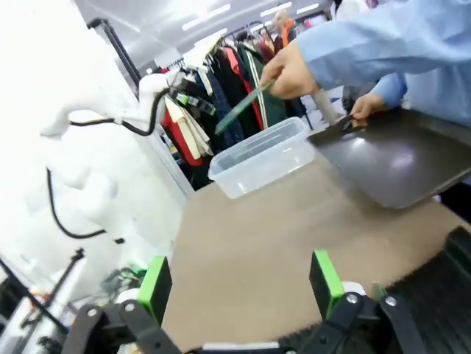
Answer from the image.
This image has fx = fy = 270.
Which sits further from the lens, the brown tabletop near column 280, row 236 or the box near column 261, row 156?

box

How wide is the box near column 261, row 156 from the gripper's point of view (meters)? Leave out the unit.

0.290

